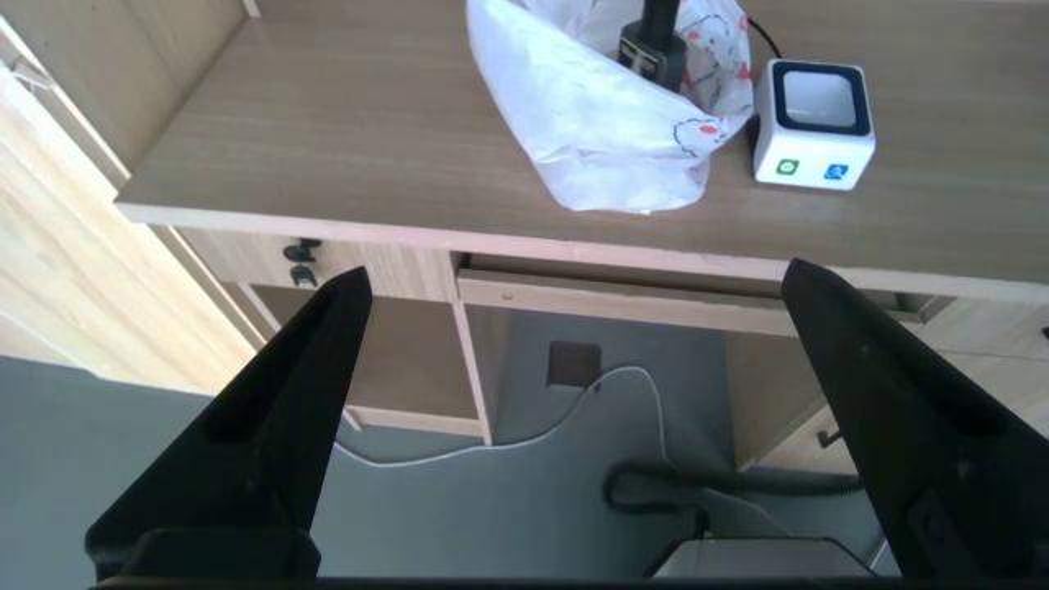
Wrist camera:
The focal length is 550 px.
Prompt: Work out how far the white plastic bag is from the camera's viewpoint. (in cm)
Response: The white plastic bag has a depth from the camera of 44.0 cm.

